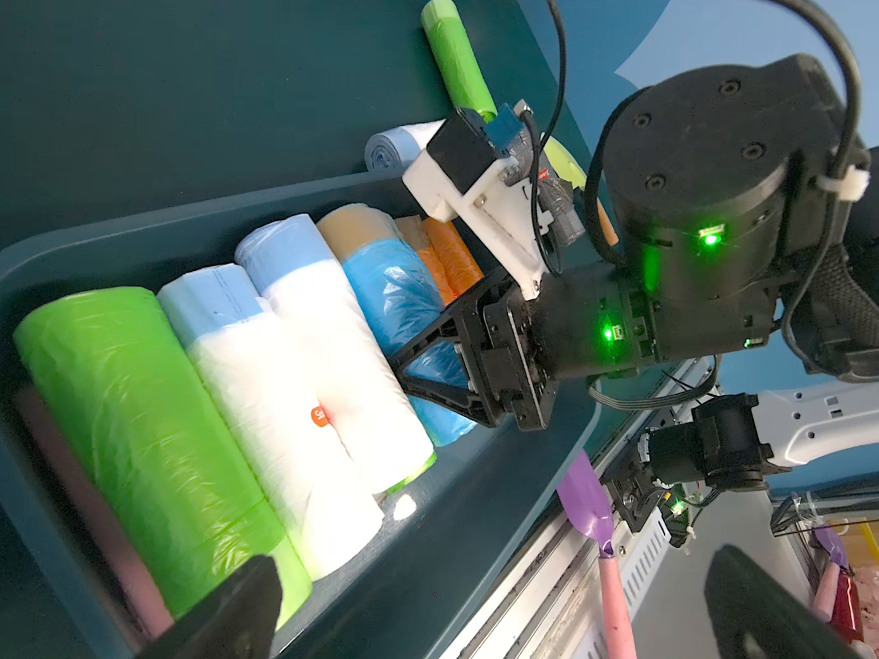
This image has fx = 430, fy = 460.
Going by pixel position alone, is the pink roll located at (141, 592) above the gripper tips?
No.
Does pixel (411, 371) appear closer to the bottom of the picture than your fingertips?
No.
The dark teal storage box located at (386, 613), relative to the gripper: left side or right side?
Left.
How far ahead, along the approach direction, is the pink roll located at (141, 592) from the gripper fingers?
4.5 centimetres.
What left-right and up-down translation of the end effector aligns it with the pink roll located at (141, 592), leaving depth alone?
Left: 14.2 centimetres and down: 8.2 centimetres.
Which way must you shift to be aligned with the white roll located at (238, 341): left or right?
Left.
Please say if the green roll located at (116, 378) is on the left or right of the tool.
Left.
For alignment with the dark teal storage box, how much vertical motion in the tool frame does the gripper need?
Down: 17.1 centimetres.
